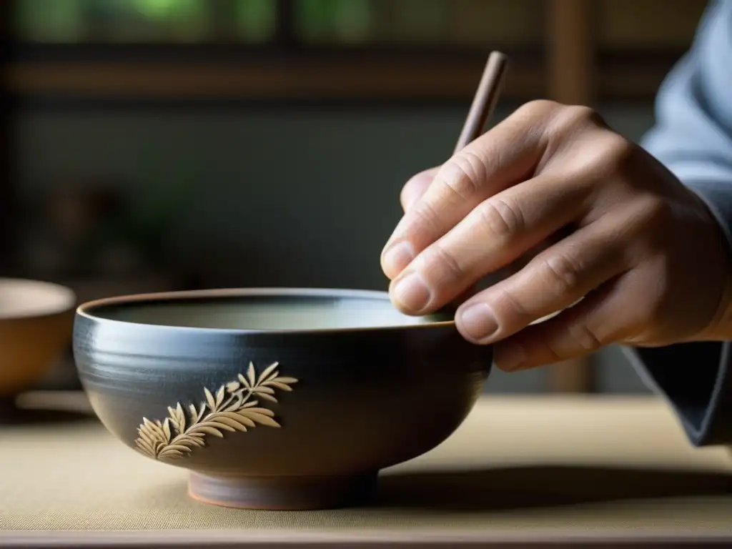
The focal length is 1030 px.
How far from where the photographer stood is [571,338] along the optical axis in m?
0.62

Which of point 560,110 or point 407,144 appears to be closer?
point 560,110

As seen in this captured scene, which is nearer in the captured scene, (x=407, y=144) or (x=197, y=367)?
(x=197, y=367)

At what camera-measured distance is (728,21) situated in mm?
1034

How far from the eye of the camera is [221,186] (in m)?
2.66

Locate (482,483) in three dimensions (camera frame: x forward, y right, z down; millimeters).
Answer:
(627, 71, 127)

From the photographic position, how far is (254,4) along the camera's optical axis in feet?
8.49

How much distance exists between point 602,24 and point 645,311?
6.97 ft

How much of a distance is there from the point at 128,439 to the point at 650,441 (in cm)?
41

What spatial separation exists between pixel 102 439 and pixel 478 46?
1.99 m

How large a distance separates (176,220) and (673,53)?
132cm

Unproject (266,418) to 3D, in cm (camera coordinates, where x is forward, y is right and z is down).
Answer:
(52, -5, 7)

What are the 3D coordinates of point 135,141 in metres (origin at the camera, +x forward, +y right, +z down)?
(2.66, -0.59, -0.34)

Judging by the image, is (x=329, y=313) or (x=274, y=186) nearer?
(x=329, y=313)

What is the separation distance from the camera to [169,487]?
24.1 inches

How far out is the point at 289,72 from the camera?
2.56m

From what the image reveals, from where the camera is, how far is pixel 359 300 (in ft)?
2.26

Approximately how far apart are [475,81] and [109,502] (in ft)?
6.88

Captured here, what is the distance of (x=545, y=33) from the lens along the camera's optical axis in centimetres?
260

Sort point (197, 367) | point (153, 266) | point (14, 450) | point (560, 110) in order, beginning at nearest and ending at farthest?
1. point (197, 367)
2. point (560, 110)
3. point (14, 450)
4. point (153, 266)

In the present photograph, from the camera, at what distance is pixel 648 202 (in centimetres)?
59

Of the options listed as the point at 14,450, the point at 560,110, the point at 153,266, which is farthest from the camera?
the point at 153,266

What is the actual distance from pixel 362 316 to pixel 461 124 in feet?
6.59
